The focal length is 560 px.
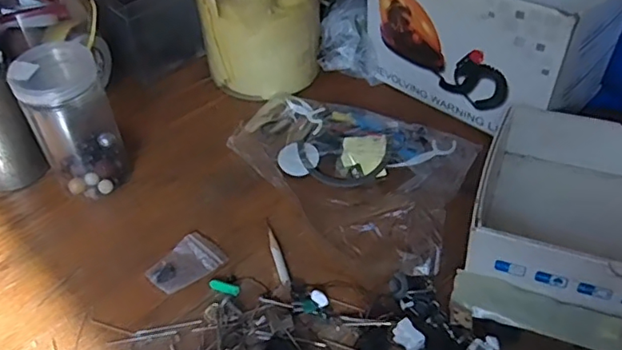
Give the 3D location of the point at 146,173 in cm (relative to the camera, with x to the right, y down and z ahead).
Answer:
(-15.1, -0.2, 51.1)

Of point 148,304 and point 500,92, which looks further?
point 500,92

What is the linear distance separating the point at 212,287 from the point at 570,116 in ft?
1.07

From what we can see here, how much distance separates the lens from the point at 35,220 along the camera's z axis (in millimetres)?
481

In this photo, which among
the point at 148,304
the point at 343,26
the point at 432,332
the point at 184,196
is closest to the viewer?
the point at 432,332

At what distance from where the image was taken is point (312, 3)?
564 millimetres

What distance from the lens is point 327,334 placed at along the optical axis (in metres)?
0.40

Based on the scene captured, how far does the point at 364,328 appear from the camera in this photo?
40.0cm

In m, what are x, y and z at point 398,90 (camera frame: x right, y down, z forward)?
(0.092, -0.089, 0.586)

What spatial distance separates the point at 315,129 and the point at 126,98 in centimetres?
20.6

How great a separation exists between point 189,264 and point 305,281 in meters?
0.09

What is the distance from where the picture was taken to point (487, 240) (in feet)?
1.28

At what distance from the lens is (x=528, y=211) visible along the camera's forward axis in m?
0.47

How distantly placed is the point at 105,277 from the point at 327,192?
0.642 ft

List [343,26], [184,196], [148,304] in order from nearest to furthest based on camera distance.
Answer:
1. [148,304]
2. [184,196]
3. [343,26]

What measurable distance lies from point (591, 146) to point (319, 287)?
26.2cm

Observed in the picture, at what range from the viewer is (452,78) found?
0.52m

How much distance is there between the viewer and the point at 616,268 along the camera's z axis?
364mm

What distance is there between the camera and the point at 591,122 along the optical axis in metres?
0.46

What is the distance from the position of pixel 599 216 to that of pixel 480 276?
134 mm

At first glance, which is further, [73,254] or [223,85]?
[223,85]

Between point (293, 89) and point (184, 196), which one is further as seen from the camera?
point (293, 89)

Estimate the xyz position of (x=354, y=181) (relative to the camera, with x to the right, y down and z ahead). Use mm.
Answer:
(39, 6, 502)
